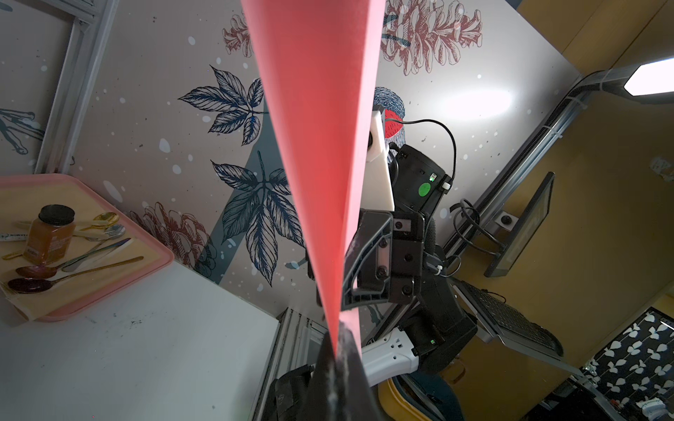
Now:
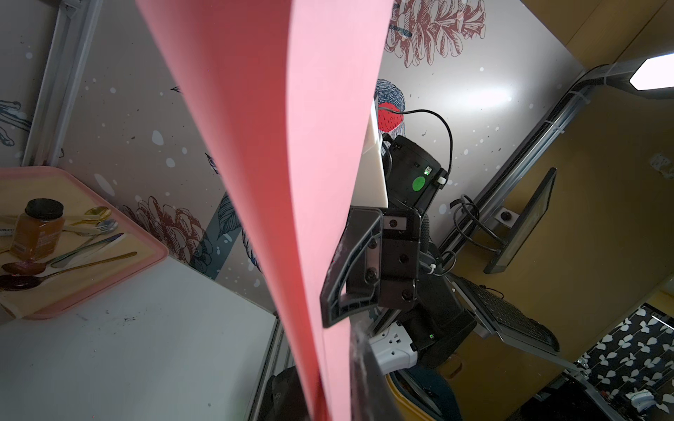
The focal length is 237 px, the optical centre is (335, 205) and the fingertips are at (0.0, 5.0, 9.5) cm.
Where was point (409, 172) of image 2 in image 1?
[415, 179]
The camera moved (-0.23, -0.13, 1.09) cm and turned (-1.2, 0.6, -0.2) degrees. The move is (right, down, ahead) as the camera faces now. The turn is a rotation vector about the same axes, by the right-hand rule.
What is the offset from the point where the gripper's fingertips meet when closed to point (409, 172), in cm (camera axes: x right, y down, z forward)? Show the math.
In image 1: (415, 179)
Lens distortion: small
With the camera's turn undone = (415, 179) rotated by (1.2, -0.6, 0.2) degrees = (413, 174)
Shift in x = 413 − 409 = 4 px, too small to triangulate
Depth by eye ≈ 24.2 cm
Right of the camera ≈ 7.6 cm
Down from the camera ≈ -3.2 cm
From the fingertips = (right, down, depth) − fingertips = (7.6, -3.2, 24.2) − (0.0, 5.0, 9.5) = (7.6, -8.2, 14.7) cm
Would closing now pinch that exact spot? no
